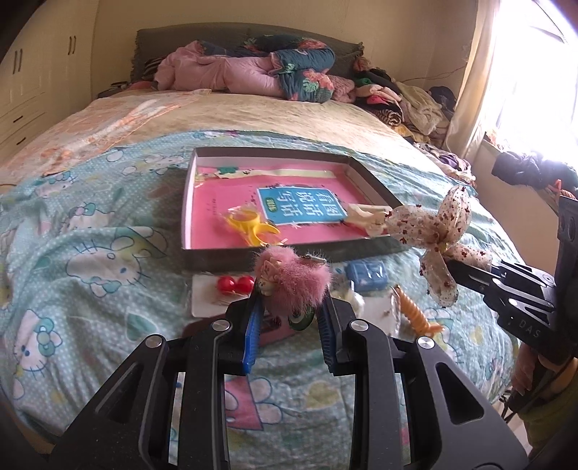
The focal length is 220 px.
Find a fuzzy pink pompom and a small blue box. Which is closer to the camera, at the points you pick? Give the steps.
Fuzzy pink pompom: pixel (302, 281), depth ≈ 9.1 cm
Small blue box: pixel (368, 276), depth ≈ 21.0 cm
Depths: 9.1 < 21.0
Closer to the camera: fuzzy pink pompom
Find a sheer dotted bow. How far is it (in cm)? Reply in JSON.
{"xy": [416, 226], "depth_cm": 15.1}
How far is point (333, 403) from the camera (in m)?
0.14
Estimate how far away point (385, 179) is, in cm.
46.3
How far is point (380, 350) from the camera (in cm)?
6.3
